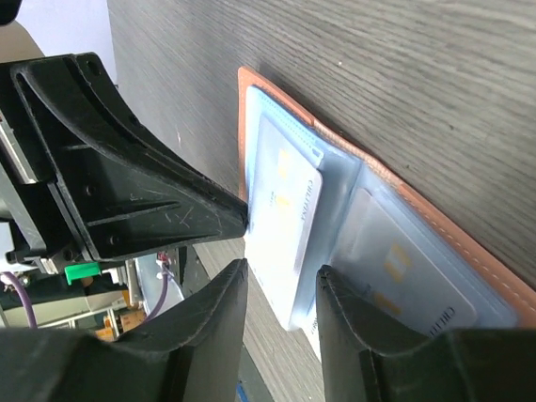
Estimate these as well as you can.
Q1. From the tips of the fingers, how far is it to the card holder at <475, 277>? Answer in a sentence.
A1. The gap from the gripper tips to the card holder at <475, 277> is around 7.6 cm.

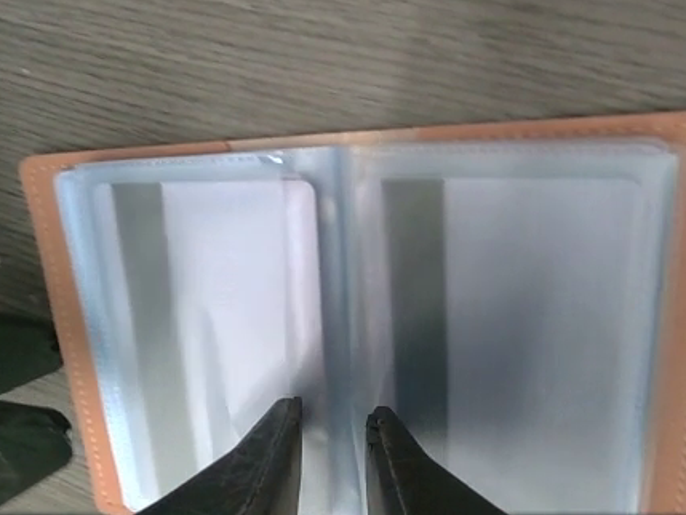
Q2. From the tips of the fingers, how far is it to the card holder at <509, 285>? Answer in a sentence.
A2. The gap from the gripper tips to the card holder at <509, 285> is around 5.1 cm.

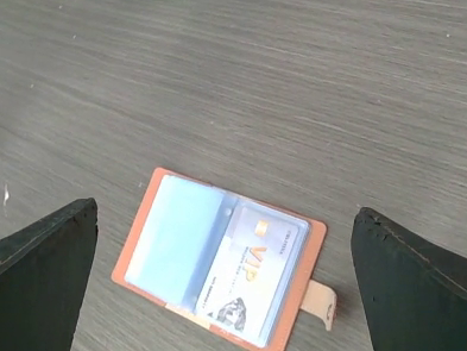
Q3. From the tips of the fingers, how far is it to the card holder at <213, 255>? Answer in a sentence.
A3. The gap from the gripper tips to the card holder at <213, 255> is around 21.9 cm.

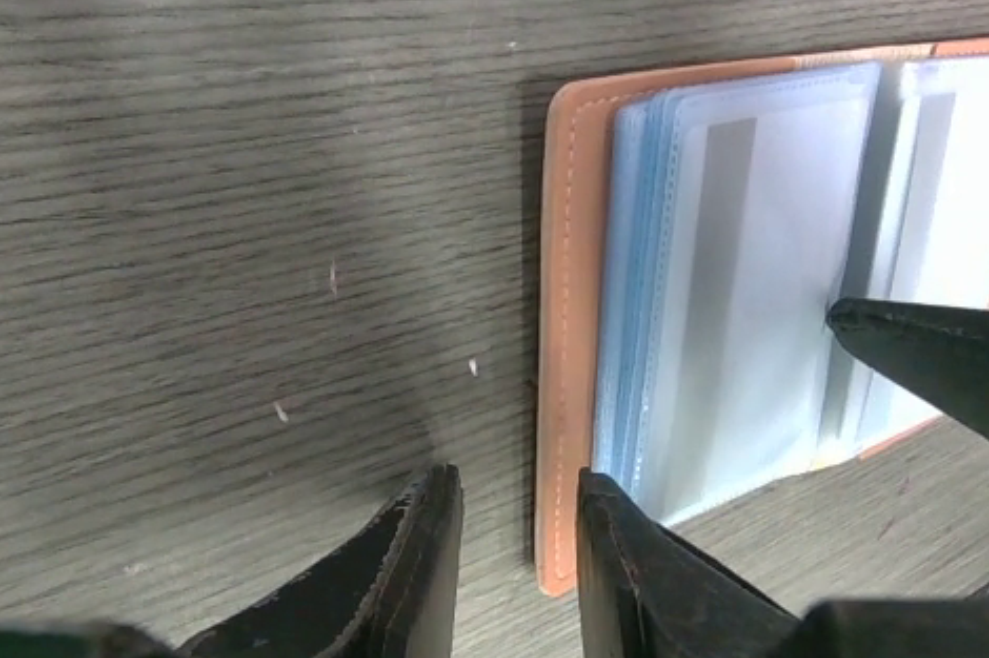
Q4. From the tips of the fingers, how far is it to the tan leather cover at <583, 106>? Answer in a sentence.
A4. The gap from the gripper tips to the tan leather cover at <583, 106> is around 6.6 cm.

